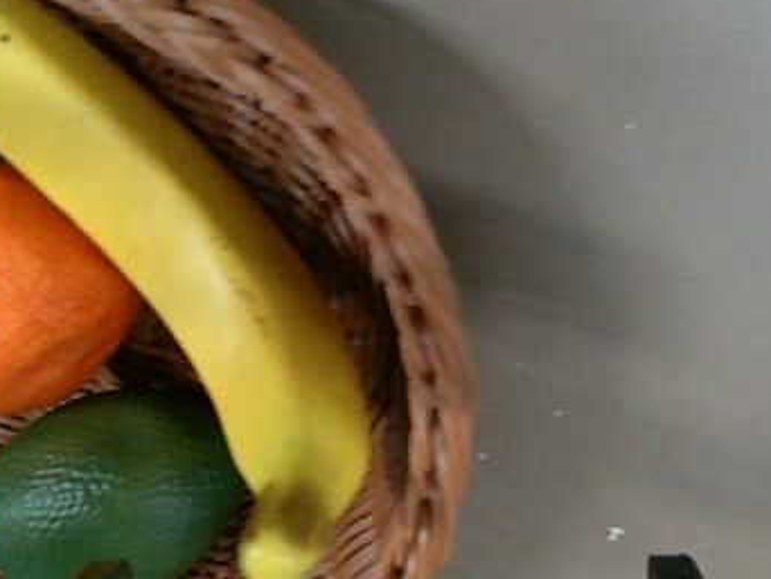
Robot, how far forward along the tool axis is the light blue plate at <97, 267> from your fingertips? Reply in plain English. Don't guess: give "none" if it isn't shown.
none
